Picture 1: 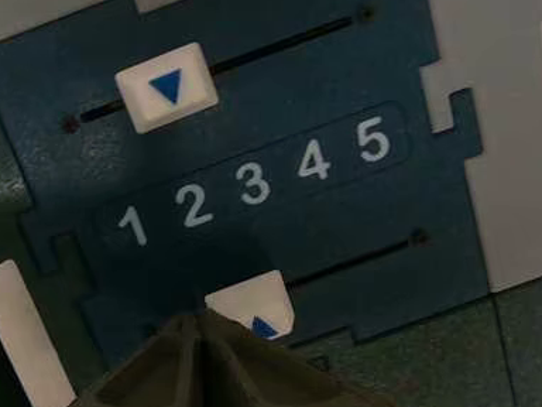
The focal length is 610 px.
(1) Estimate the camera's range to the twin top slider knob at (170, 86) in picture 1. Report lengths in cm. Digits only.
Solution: 12
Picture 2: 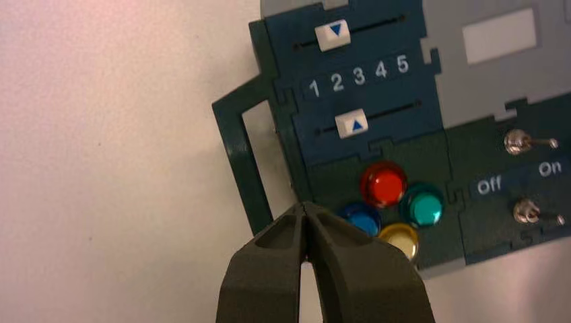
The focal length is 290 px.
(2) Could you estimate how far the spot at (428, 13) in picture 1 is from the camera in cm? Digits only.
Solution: 15
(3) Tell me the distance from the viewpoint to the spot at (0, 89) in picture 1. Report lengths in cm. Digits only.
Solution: 13
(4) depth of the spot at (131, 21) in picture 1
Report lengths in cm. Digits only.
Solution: 13
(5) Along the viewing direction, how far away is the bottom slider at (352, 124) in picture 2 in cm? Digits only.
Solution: 18
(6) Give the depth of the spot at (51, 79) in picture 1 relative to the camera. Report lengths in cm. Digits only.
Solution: 13
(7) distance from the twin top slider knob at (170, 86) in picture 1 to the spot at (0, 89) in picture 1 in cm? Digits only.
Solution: 4
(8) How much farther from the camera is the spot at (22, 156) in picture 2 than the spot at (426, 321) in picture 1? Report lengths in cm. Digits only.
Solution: 10
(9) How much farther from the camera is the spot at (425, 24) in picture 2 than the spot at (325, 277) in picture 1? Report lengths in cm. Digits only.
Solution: 3
